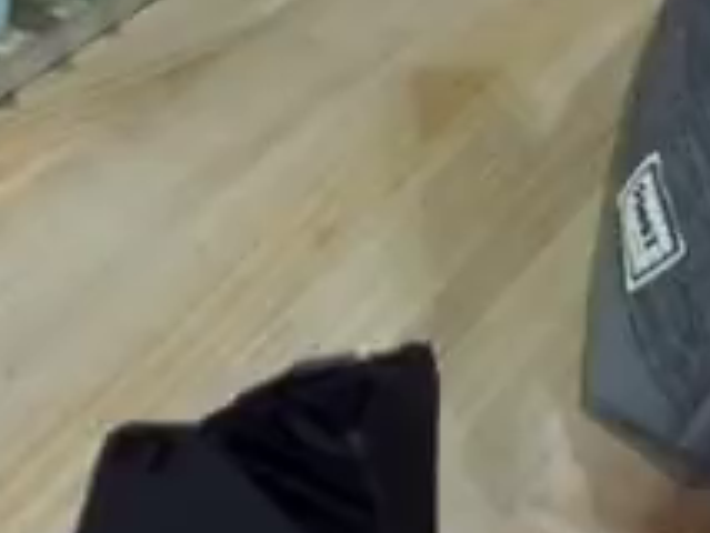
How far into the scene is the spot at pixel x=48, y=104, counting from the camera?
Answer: 405 mm
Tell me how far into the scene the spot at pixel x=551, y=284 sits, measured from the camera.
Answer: 370 mm
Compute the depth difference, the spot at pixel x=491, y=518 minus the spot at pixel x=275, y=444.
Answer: 199 mm
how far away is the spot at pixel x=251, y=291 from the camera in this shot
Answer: 360 mm
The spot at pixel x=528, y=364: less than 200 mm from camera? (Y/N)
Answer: N
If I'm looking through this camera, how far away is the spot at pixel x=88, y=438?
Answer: 324 mm
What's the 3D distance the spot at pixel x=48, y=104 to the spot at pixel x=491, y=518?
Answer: 201 mm
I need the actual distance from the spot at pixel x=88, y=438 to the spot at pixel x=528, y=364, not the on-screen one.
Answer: 124 mm
